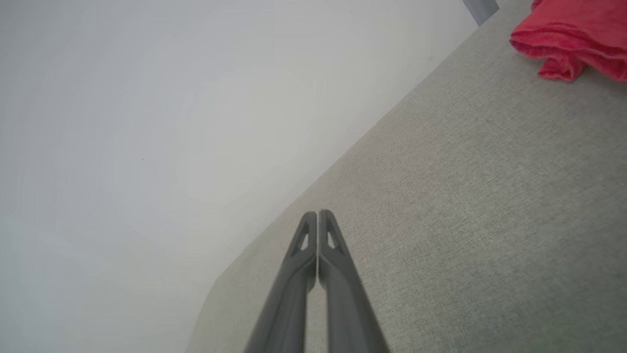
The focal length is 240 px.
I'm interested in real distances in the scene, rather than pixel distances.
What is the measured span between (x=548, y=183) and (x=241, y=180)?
649 millimetres

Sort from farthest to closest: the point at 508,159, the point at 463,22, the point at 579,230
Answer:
the point at 463,22
the point at 508,159
the point at 579,230

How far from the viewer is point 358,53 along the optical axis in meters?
0.54

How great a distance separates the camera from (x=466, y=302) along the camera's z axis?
0.532 feet

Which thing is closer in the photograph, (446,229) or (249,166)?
(446,229)

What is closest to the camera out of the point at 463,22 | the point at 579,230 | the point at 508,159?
the point at 579,230

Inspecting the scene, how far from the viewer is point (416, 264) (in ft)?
0.67

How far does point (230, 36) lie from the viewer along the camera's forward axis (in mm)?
512

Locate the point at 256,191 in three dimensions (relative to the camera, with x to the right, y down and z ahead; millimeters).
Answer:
(-167, 52, 722)

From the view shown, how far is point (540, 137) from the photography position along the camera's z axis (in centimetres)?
18.1

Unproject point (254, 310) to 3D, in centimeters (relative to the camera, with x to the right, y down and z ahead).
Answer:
(-8.8, 20.9, 36.9)

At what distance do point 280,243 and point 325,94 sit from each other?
366mm

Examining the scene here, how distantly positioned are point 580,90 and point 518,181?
0.287 ft

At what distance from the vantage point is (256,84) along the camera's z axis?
0.57 m

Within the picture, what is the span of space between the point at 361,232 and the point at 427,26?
1.621 feet

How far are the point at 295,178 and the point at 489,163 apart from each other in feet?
1.78

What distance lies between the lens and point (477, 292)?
0.525 feet

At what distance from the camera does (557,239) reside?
141mm

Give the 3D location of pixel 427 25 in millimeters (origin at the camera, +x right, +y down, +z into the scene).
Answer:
(249, -322, 514)

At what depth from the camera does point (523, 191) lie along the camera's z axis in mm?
170

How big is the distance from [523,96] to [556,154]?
78 mm

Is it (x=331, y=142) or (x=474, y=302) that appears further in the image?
(x=331, y=142)

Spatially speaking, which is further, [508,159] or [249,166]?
[249,166]
